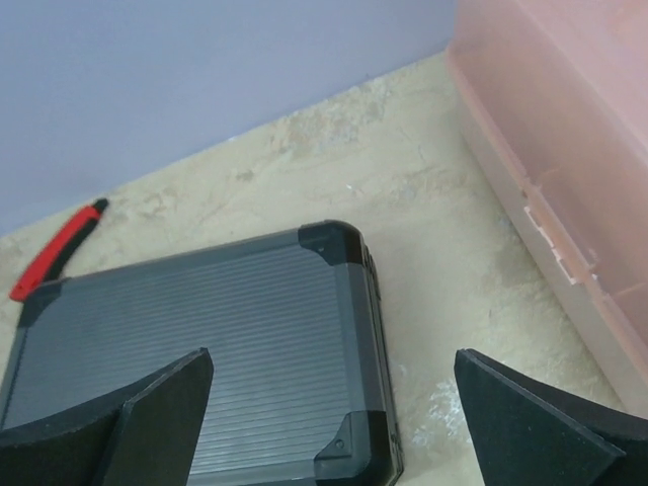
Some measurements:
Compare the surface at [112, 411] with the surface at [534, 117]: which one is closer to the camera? The surface at [112, 411]
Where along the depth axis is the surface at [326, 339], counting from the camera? About 32.9 centimetres
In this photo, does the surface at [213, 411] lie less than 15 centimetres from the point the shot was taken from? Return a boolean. False
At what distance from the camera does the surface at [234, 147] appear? About 57.8 centimetres
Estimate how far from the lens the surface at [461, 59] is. About 37.6 centimetres
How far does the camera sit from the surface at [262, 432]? About 31.2 centimetres
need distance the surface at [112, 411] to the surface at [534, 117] About 30.5 centimetres
